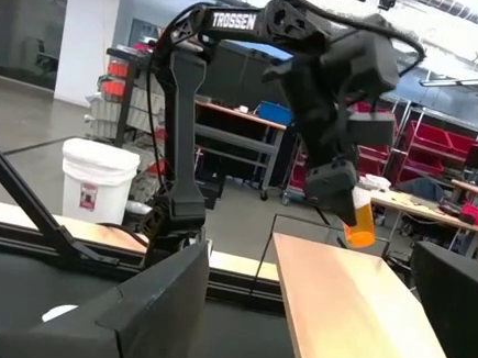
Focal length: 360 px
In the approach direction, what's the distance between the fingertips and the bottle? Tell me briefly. 32.1 cm along the approach axis.
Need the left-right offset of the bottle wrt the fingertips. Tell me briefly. Around 9.9 cm to the right.
